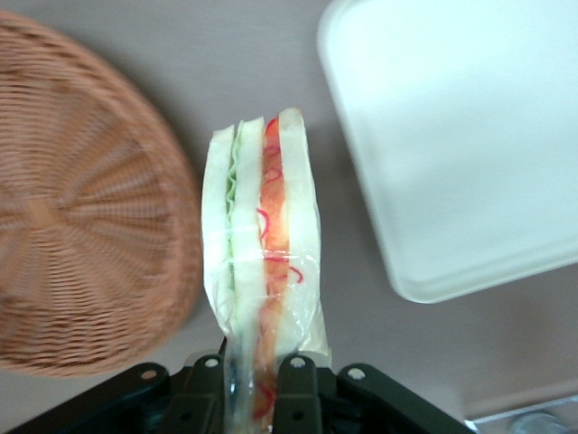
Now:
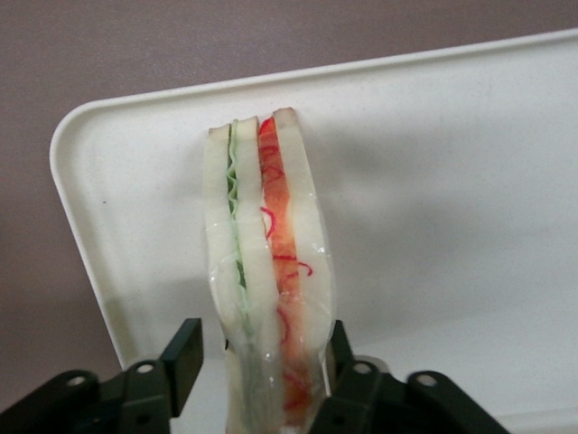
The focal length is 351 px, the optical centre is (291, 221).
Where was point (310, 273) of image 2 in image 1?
moved
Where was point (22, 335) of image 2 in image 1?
hidden
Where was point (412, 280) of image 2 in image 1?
out of view
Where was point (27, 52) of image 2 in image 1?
out of view
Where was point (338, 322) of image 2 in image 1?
on the gripper
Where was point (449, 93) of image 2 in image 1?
out of view
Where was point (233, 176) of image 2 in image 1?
moved
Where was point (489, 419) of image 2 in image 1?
on the gripper
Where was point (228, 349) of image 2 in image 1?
moved
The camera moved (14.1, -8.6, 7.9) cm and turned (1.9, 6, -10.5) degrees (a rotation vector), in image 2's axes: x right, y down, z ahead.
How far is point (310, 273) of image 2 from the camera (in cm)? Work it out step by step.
Same point in image 1: it moved, so can't triangulate
Estimated depth ≈ 13.9 cm
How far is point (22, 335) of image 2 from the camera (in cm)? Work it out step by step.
Same point in image 1: hidden, so can't triangulate
Estimated depth ≈ 22.6 cm
